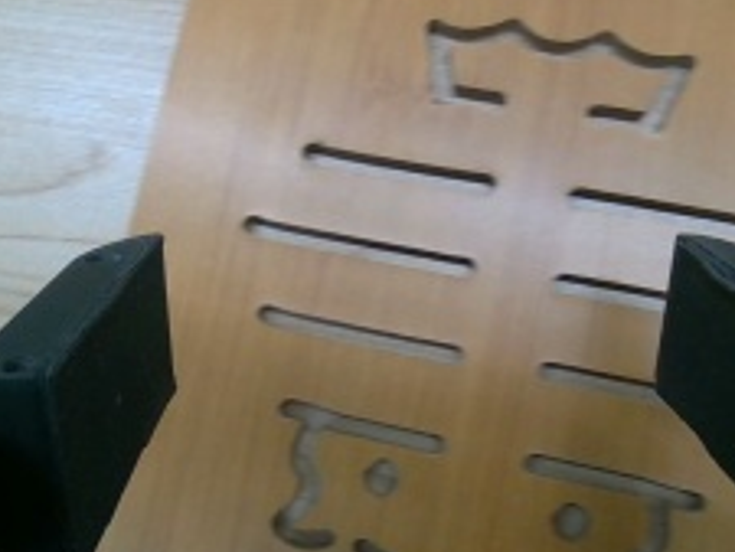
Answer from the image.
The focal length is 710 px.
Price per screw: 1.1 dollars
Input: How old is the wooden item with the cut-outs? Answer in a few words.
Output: Can't tell from the photo
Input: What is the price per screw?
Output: The price per screw is 1.1 dollars.
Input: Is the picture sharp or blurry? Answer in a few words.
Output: Somewhat blurry
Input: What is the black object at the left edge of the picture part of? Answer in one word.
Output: Gripper
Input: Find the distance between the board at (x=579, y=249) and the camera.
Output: 12.4 centimetres, roughly.
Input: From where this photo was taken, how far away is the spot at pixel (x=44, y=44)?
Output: It's roughly 14.0 centimetres from the lens.
